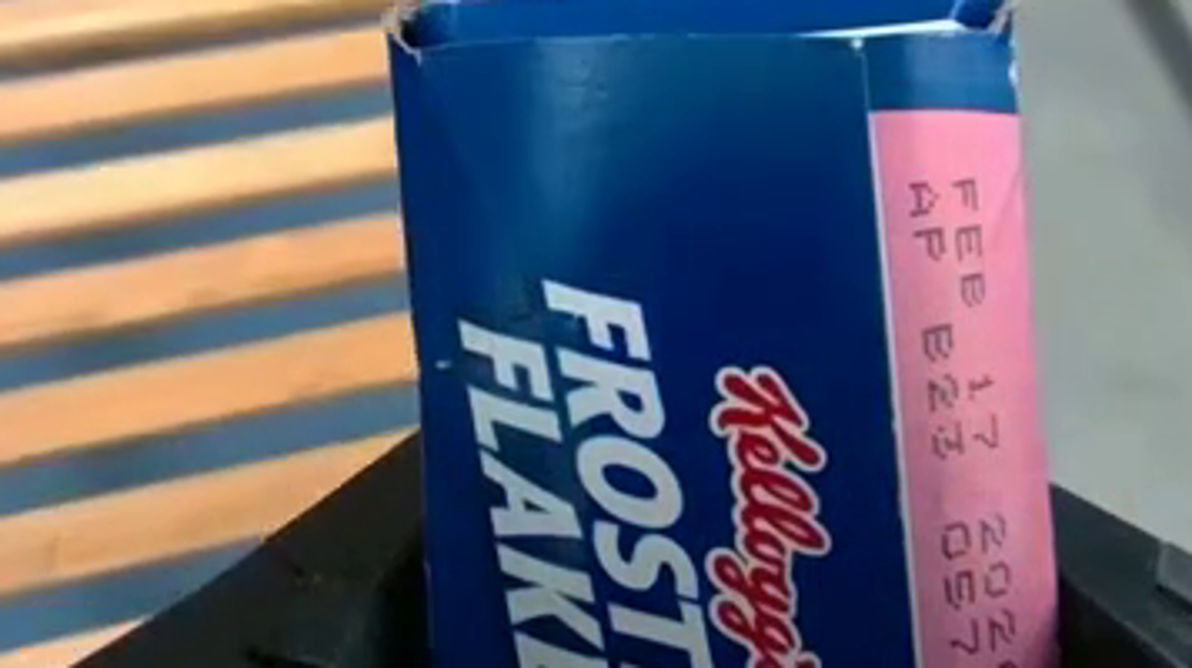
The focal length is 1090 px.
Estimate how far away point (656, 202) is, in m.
0.063
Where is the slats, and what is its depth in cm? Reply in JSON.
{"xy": [75, 188], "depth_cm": 25.5}
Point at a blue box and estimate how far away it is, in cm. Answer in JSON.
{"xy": [716, 439], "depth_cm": 6.3}
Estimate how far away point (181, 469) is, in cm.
23.5
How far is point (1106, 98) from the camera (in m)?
1.578
